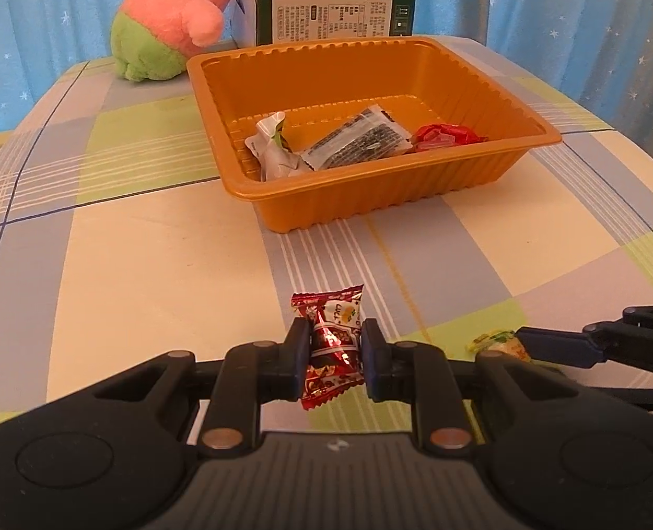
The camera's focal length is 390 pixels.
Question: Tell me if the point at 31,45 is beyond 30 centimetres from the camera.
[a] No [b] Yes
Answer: b

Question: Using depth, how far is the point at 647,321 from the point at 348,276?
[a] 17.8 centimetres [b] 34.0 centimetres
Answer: a

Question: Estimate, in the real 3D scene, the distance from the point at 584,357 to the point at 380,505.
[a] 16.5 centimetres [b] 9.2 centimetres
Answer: a

